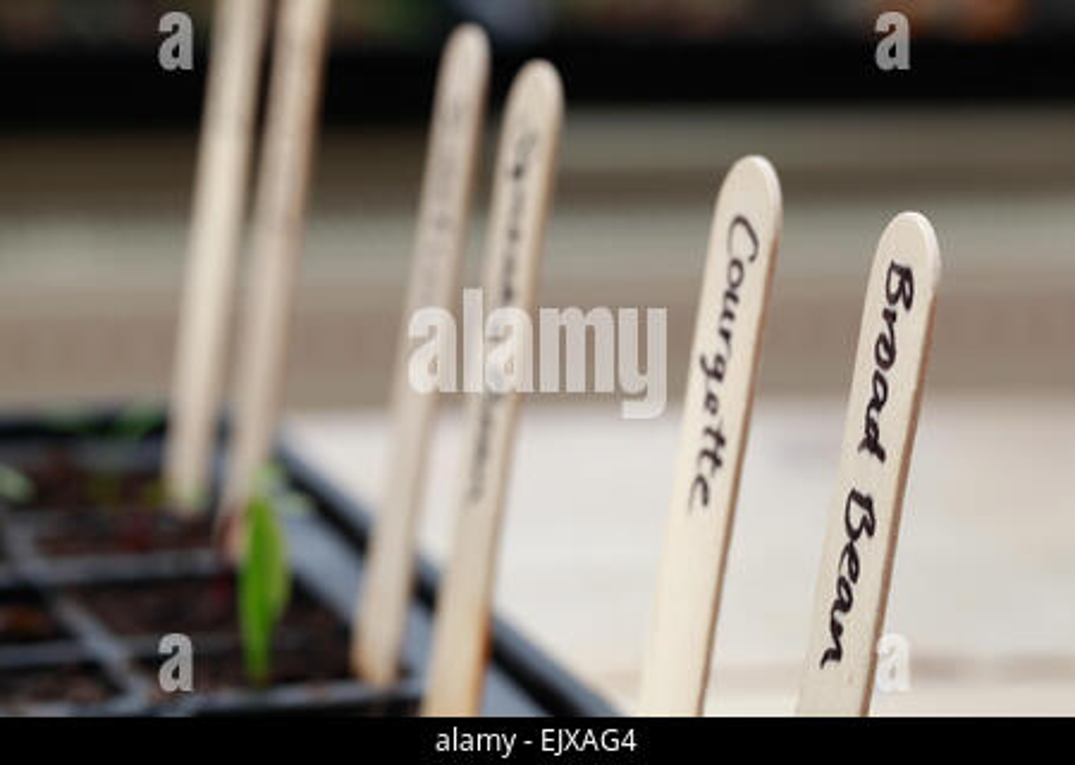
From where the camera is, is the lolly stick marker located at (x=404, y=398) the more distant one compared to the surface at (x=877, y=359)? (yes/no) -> yes
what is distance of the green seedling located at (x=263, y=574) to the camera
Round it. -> The green seedling located at (x=263, y=574) has a depth from the camera of 19 inches.
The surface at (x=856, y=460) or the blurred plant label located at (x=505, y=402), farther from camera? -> Between the surface at (x=856, y=460) and the blurred plant label located at (x=505, y=402), the object deeper in the scene is the blurred plant label located at (x=505, y=402).
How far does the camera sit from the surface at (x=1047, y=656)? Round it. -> In this image, the depth of the surface at (x=1047, y=656) is roughly 21 inches.
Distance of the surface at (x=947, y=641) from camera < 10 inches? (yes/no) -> no
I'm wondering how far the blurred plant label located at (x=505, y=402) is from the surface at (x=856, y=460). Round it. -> The distance from the surface at (x=856, y=460) to the blurred plant label located at (x=505, y=402) is 3 inches.
